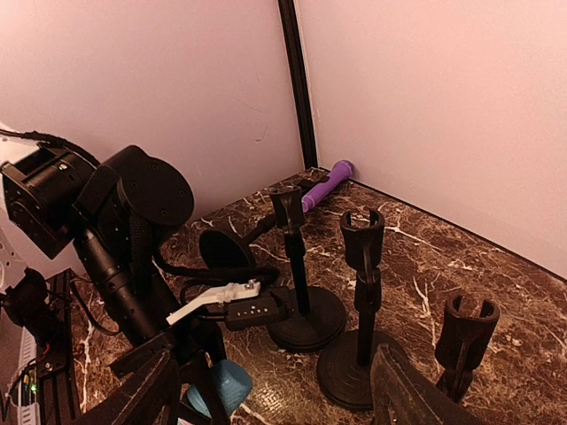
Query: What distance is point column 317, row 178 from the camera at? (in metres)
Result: Roughly 0.783 m from the viewpoint.
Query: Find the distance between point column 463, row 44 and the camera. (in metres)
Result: It's about 0.381 m away.
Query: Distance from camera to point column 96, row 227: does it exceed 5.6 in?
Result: yes
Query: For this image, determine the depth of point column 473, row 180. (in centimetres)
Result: 47.7 cm or so.
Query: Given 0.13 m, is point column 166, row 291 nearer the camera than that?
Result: no
